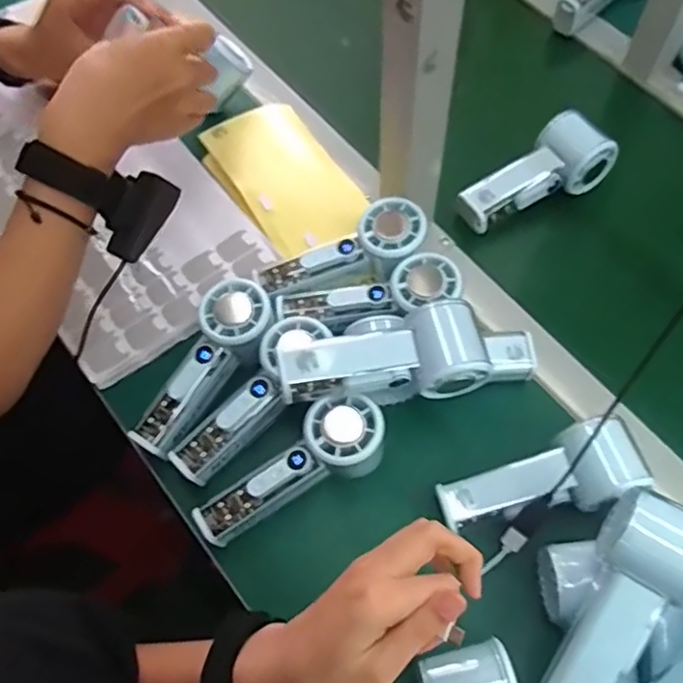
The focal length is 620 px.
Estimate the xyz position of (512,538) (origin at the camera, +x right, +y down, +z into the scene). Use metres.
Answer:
(0.127, 0.146, 0.440)

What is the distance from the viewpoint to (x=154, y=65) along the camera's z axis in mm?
480

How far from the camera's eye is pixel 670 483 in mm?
481

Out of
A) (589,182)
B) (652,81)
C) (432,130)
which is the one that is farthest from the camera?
(652,81)

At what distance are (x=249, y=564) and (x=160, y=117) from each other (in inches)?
13.93

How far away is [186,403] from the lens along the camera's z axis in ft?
1.608

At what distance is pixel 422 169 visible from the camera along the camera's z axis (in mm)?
530

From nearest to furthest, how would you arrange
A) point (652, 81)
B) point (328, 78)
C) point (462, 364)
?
point (462, 364)
point (652, 81)
point (328, 78)

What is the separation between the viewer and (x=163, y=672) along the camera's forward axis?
0.386m

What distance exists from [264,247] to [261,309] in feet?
0.354

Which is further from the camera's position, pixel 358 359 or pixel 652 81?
pixel 652 81

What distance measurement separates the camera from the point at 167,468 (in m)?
0.482

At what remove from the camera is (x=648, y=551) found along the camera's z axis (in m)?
0.348

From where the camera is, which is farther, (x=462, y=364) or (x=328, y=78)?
(x=328, y=78)

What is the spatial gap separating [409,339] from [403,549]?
169 mm

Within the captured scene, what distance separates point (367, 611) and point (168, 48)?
42.1 cm

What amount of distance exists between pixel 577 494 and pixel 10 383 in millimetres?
434

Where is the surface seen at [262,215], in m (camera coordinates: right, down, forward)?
(-0.073, -0.117, 0.602)

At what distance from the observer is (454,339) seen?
434 millimetres

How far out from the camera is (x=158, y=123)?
19.88 inches

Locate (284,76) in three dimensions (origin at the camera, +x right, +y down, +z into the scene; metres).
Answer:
(-0.094, -0.446, 1.104)

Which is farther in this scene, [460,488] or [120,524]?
[120,524]

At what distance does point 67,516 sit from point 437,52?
71.1 cm
